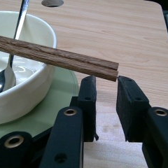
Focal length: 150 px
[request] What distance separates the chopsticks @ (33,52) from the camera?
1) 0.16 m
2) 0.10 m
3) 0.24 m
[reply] 2
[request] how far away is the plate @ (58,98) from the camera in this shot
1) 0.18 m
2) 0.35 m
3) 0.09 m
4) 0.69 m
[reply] 1
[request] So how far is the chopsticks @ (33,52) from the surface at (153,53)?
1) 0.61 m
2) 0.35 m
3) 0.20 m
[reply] 3
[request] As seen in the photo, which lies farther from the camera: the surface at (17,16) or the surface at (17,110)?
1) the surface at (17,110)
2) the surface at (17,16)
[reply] 2
